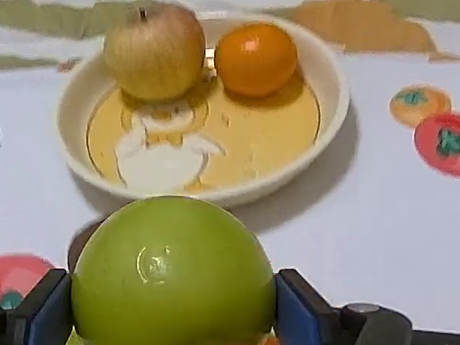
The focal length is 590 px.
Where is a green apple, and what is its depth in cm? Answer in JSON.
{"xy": [173, 291], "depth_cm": 11.8}
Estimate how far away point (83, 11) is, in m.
0.945
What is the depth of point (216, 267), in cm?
12.2
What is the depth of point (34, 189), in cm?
39.4
